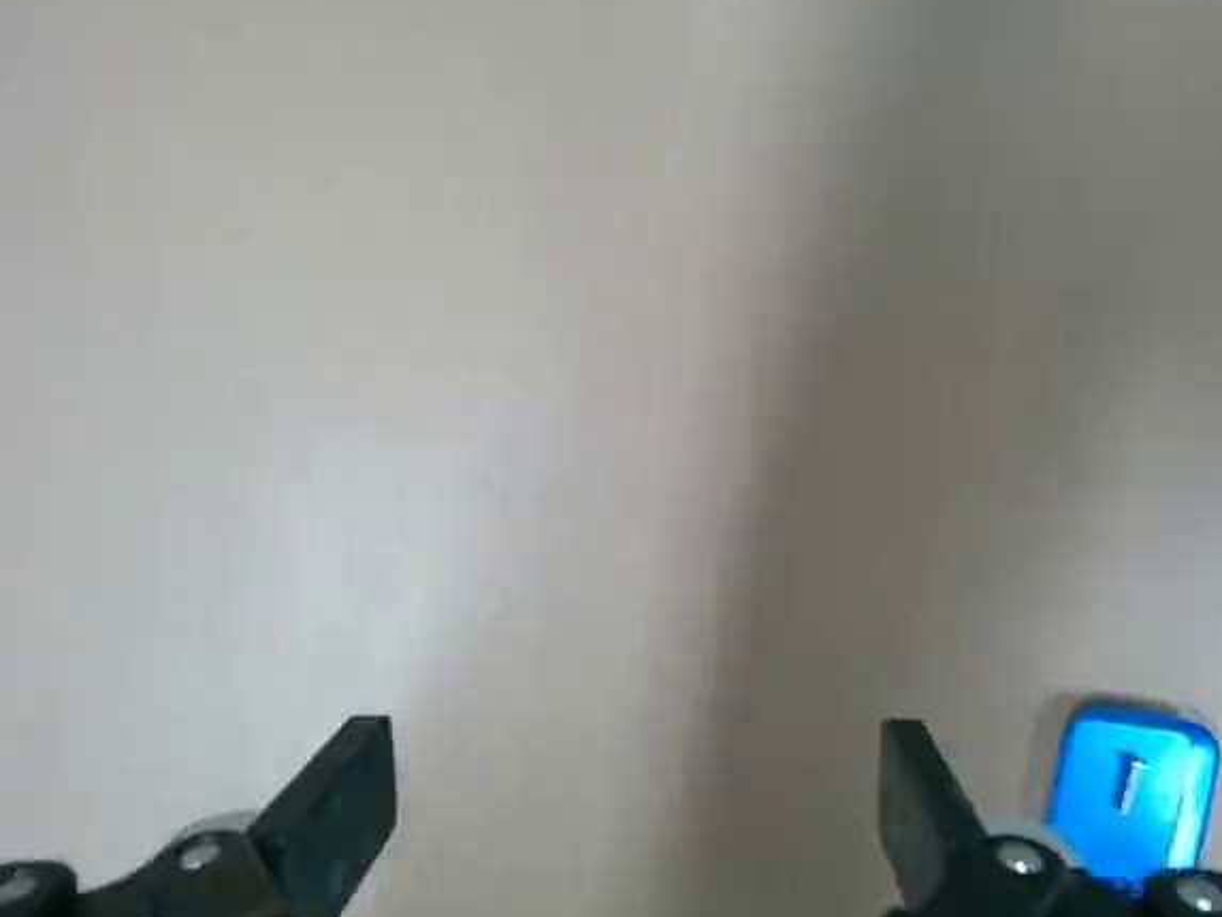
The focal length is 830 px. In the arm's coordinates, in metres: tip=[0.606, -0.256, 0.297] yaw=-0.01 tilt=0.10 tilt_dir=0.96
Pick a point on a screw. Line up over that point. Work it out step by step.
Screw: at (1197, 892)
Where the gripper would land: (650, 529)
Offset right in the image: about 0.060 m
Offset up in the image: about 0.008 m, after correcting for the viewing angle (in raw pixels, the point is below the landing spot)
Image right, in the arm's axes = (cos(yaw), sin(yaw)) = (cos(-0.01), sin(-0.01)) = (1.000, -0.010)
Image up, in the arm's axes = (-sin(yaw), cos(yaw)) = (0.010, 1.000)
Move = offset right * image right + offset up * image up = 0.060 * (1.000, -0.010) + 0.008 * (0.010, 1.000) = (0.060, 0.007) m
New position = tip + move = (0.606, -0.256) + (0.060, 0.007) = (0.666, -0.249) m
Distance to move = sqrt(0.060^2 + 0.007^2) = 0.060 m
Lined up already (within 0.02 m)? 0.060 >= 0.02, so no
